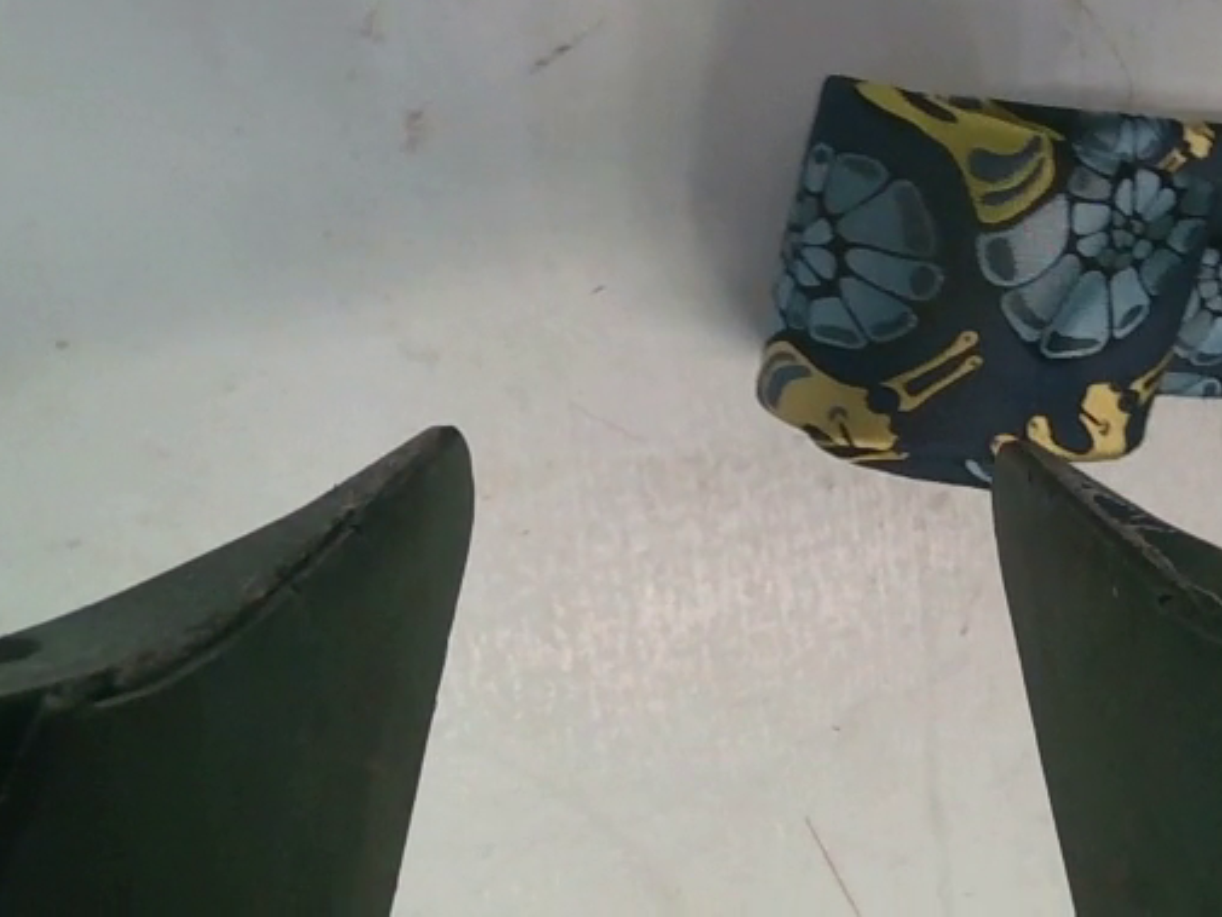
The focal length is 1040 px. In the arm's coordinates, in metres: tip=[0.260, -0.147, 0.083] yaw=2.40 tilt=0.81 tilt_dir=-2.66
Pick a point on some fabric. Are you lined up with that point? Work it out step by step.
Fabric: pixel (1044, 252)
Where the gripper would land, going straight down: (606, 375)
Gap right in the picture ≈ 0.063 m
Gap up in the picture ≈ 0.028 m
Picture right, in the arm's axes = (cos(yaw), sin(yaw)) = (cos(2.40), sin(2.40)) = (-0.737, 0.675)
Picture up, in the arm's axes = (-sin(yaw), cos(yaw)) = (-0.675, -0.737)
Move = gap right · picture right + gap up · picture up = 0.063 · (-0.737, 0.675) + 0.028 · (-0.675, -0.737) = (-0.065, 0.022) m
New position = tip + move = (0.260, -0.147) + (-0.065, 0.022) = (0.195, -0.125) m
Length of the move = √((-0.065)² + 0.022²) = 0.069 m
Lined up (within 0.02 m)? 0.069 ≥ 0.02, so no
